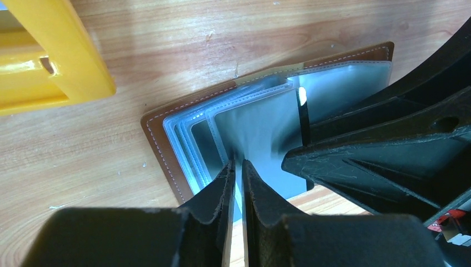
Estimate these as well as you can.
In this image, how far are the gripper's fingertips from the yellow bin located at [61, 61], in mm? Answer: 104 mm.
